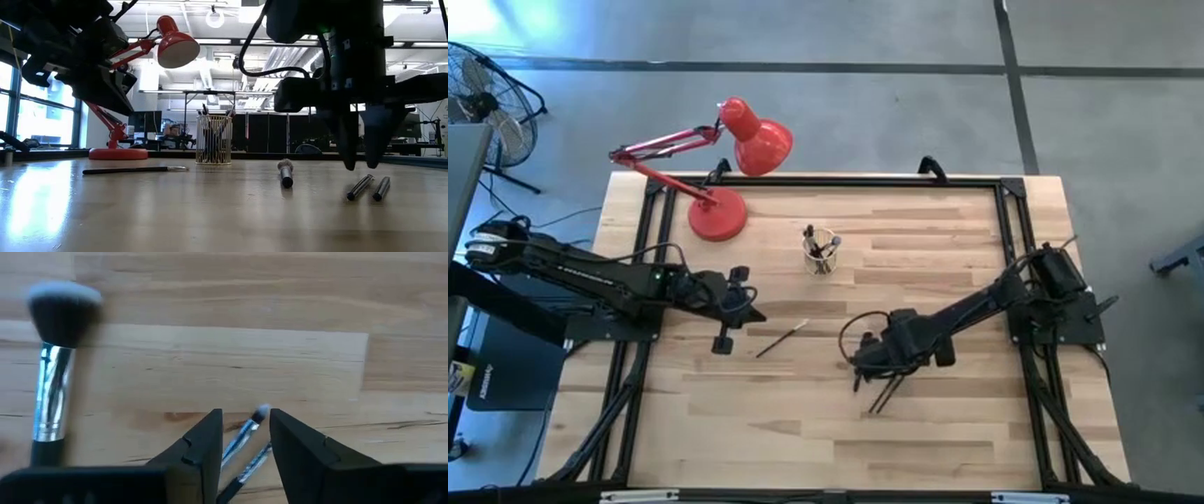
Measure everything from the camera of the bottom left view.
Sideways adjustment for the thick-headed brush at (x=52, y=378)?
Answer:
left by 9.1 cm
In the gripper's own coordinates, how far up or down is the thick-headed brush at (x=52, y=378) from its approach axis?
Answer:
up by 2.0 cm
